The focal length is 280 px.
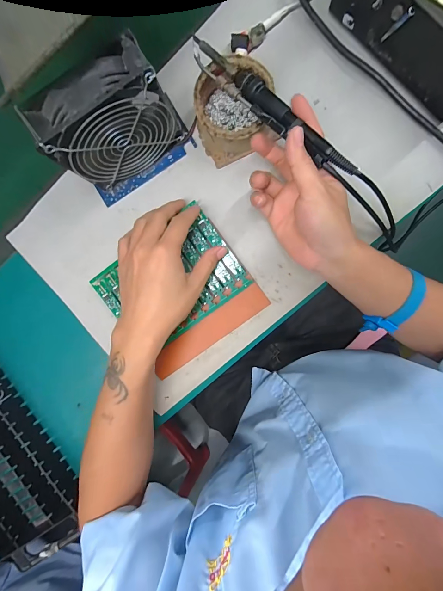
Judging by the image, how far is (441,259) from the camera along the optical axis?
0.616 metres

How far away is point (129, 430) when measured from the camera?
29.6 cm

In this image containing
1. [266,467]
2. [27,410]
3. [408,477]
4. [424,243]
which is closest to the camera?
[408,477]

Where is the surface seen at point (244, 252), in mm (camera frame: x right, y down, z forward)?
(29, -53, 350)

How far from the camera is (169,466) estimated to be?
1.192 m

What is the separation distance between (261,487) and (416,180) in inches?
14.86

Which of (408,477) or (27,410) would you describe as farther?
(27,410)

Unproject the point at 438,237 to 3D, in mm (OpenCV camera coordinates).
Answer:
(463, -125, 600)

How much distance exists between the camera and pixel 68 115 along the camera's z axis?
0.777 feet

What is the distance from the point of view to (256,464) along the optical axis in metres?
0.334

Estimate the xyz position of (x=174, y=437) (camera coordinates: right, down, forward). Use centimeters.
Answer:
(-17.4, 52.3, 103.5)

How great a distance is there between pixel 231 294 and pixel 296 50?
0.291m

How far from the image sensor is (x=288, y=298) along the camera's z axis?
0.347 meters

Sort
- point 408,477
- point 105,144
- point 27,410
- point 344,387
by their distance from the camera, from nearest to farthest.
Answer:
point 408,477 < point 105,144 < point 344,387 < point 27,410

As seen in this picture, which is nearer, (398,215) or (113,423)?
(113,423)

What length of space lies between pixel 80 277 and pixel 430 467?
1.349 ft

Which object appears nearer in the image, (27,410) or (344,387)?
(344,387)

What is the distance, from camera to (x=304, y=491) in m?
0.259

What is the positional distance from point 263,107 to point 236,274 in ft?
0.574

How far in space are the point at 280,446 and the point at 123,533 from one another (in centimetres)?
18.4

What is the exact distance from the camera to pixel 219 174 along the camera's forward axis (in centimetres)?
34.4

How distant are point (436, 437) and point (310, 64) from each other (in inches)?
15.67

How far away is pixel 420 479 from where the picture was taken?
0.694ft
